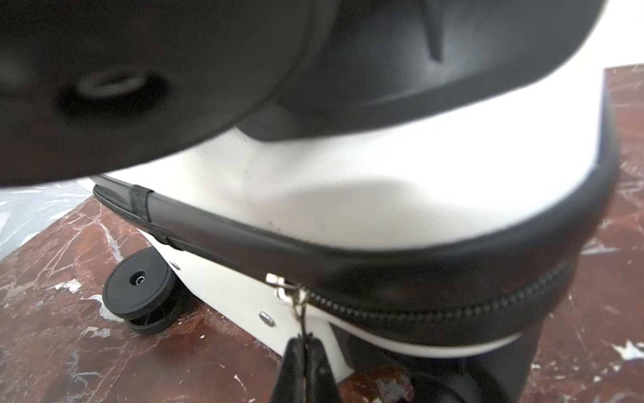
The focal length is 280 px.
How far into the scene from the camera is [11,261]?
0.394 metres

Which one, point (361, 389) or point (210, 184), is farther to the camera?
point (361, 389)

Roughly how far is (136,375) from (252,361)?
0.098m

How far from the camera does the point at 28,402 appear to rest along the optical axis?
0.217m

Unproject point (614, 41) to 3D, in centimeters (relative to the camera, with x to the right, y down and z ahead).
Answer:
(39.7, -20.5, 41.0)

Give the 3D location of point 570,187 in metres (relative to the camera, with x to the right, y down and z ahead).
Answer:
(0.053, -0.003, 0.065)

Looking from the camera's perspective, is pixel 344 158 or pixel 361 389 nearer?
pixel 344 158

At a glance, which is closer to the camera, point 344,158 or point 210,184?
point 344,158

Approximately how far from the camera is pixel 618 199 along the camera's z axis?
24.2cm

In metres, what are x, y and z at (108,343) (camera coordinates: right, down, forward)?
(-0.192, 0.119, 0.243)

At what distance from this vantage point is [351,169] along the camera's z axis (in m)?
0.064

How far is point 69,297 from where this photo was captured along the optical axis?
302 millimetres

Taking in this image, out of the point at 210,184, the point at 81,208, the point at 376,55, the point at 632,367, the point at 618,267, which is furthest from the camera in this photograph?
the point at 81,208

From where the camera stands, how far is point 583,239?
0.229 feet

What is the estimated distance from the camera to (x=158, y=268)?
24.1 cm

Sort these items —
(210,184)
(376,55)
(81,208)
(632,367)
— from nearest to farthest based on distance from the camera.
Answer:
(376,55) < (210,184) < (632,367) < (81,208)

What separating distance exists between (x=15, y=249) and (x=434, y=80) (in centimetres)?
70.6

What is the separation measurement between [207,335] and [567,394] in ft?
0.756

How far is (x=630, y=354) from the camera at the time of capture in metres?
0.166

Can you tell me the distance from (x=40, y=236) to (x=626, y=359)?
0.682m

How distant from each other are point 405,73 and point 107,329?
327mm

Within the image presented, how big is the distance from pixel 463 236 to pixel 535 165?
0.020 m

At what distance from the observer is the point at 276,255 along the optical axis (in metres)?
0.085
